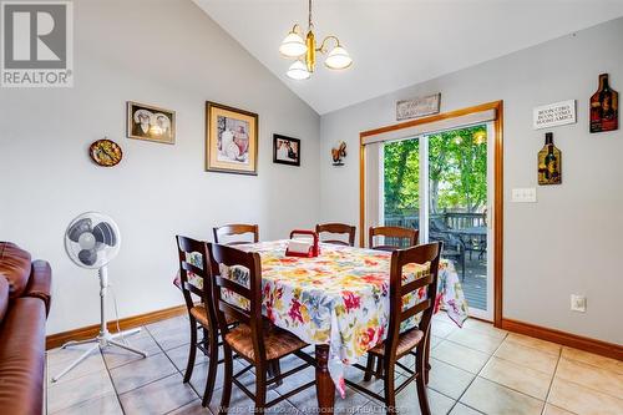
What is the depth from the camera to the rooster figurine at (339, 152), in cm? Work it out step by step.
Edge pixels: (341, 141), (342, 166)
Real span across the line of sight ≈ 31.5 cm
Apparent span = sqrt((342 - 341)^2 + (166 - 141)^2) = 25 px
Focal length ≈ 310 px
Depth = focal length * real span / apparent span = 310 * 31.5 / 25 = 390.6 cm
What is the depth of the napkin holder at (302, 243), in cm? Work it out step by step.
Edge pixels: (285, 250), (319, 250)
Real span across the line of sight ≈ 21.0 cm
Apparent span = 319 - 285 = 34 px
Depth = focal length * real span / apparent span = 310 * 21.0 / 34 = 191.5 cm
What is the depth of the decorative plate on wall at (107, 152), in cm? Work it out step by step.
Edge pixels: (88, 152), (123, 152)
Real span across the line of sight ≈ 27.9 cm
Apparent span = 123 - 88 = 35 px
Depth = focal length * real span / apparent span = 310 * 27.9 / 35 = 247.1 cm
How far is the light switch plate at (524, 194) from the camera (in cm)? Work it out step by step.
Edge pixels: (511, 195), (536, 194)
Real span across the line of sight ≈ 20.5 cm
Apparent span = sqrt((536 - 511)^2 + (195 - 194)^2) = 25 px
Depth = focal length * real span / apparent span = 310 * 20.5 / 25 = 254.2 cm
